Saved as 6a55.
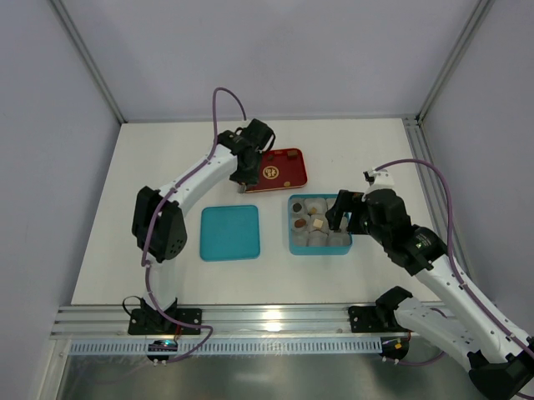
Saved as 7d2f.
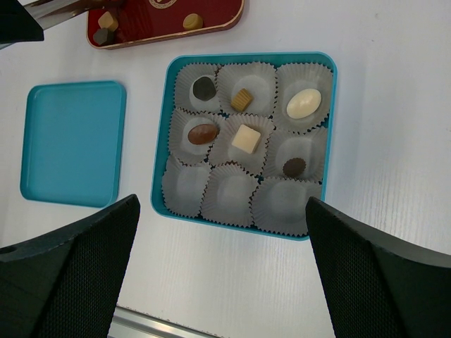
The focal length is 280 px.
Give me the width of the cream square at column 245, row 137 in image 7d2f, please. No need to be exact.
3cm
